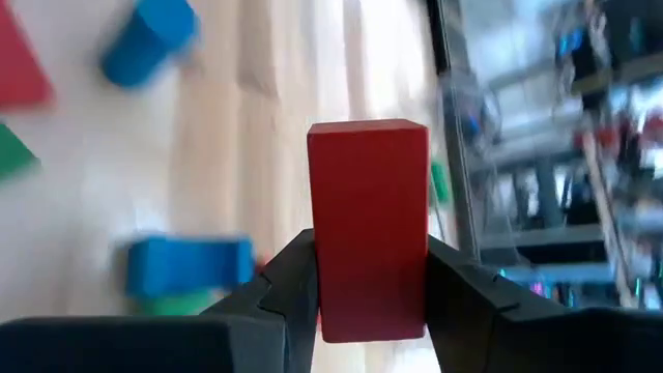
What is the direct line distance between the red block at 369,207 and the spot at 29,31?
The vector from the red block at 369,207 to the spot at 29,31 has a length of 20.5 cm.
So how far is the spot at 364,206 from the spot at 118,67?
The Euclidean distance from the spot at 364,206 to the spot at 118,67 measures 16.6 cm.
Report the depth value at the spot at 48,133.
The z-distance from the camera to the spot at 48,133 is 16.6 cm.
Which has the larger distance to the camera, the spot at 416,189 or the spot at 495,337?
Between the spot at 495,337 and the spot at 416,189, the one that lies farther from the camera is the spot at 416,189.
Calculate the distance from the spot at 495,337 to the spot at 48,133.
Straight-line distance, the spot at 495,337 to the spot at 48,133: 21.2 cm.
